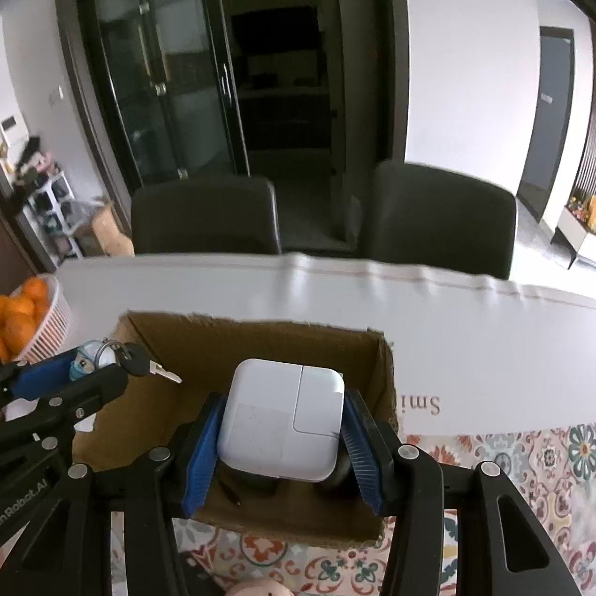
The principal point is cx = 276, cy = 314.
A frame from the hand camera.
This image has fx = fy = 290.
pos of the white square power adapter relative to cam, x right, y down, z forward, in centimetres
(0.1, 3.2, 10.0)
